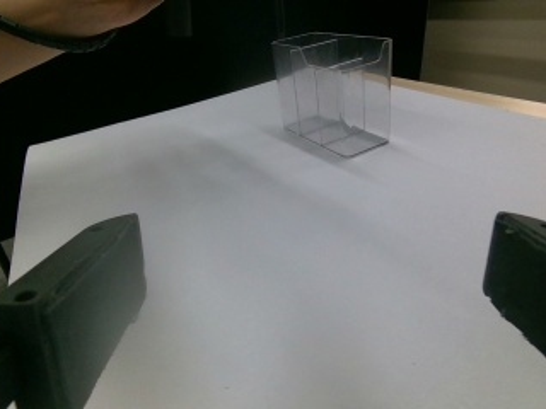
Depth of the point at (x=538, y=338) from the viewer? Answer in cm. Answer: The point at (x=538, y=338) sits about 7.3 cm away.
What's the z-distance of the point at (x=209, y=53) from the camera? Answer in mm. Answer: 1112 mm from the camera.
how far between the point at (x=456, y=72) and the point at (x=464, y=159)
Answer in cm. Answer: Roughly 135.9 cm in a straight line.
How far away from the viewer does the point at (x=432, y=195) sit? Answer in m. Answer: That's 0.285 m.
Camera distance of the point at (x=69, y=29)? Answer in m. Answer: It's roughly 0.320 m from the lens.
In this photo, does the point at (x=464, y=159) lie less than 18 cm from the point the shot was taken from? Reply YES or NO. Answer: NO.
